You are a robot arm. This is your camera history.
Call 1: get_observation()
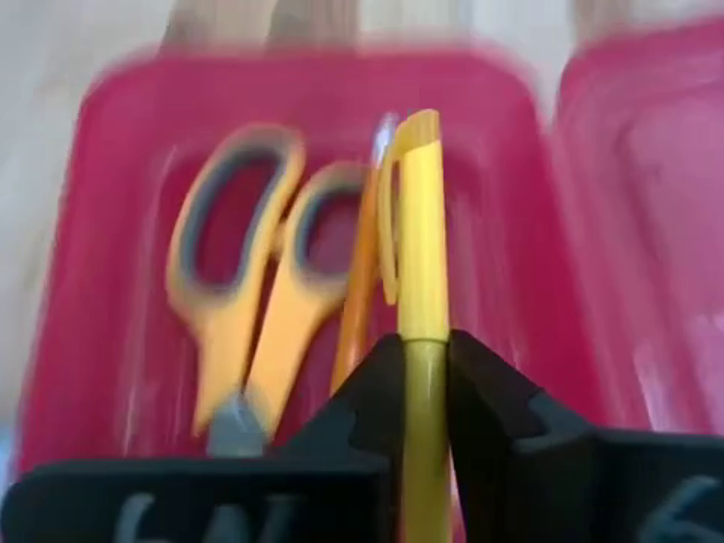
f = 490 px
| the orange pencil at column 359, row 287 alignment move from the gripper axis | Left: 1.0 cm / up: 0.2 cm |
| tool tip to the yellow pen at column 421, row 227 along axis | 0.5 cm |
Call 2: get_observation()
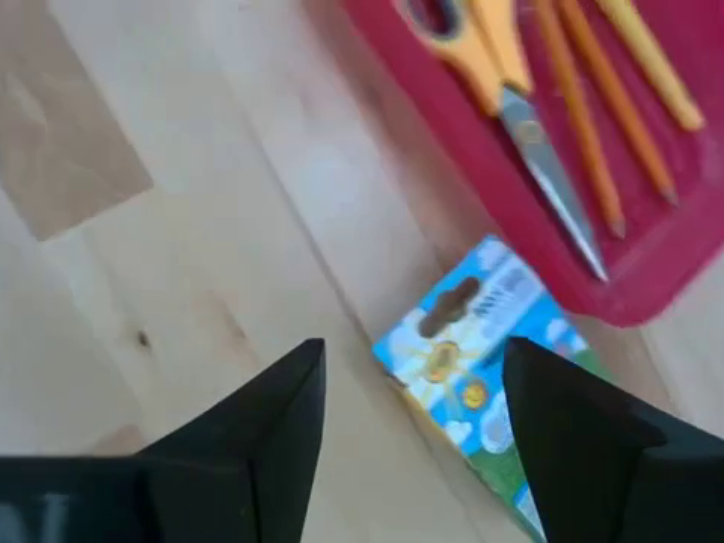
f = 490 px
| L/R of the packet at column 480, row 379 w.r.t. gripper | Right |
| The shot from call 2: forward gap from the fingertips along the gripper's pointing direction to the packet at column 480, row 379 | 7.2 cm |
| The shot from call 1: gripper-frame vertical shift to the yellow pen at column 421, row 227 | Up: 2.8 cm |
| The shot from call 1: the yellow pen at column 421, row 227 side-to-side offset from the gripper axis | Right: 0.3 cm |
